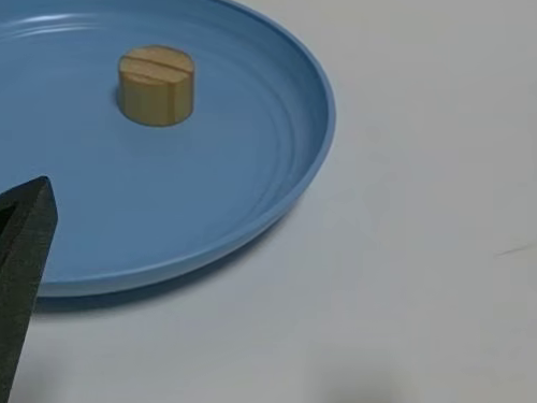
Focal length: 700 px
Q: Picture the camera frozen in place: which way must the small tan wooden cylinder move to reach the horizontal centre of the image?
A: Right.
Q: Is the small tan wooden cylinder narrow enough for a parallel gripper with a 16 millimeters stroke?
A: No.
